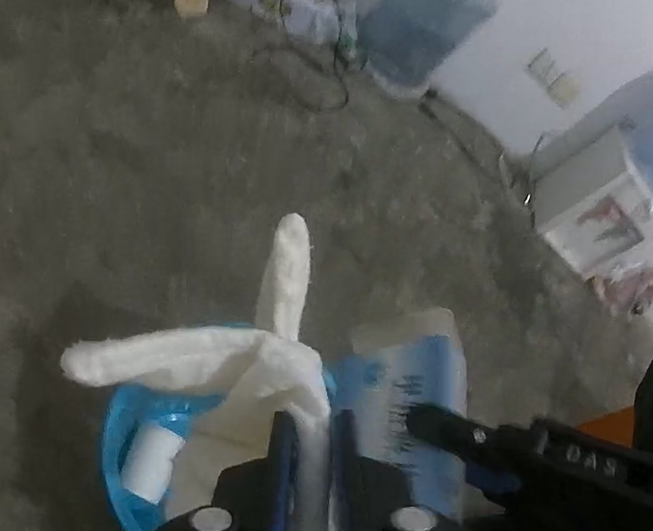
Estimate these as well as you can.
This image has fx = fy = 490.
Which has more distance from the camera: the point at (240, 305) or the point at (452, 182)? point at (452, 182)
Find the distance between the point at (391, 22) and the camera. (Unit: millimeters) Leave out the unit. 1148
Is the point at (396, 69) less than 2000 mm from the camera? Yes
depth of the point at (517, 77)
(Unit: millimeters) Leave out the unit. 1303
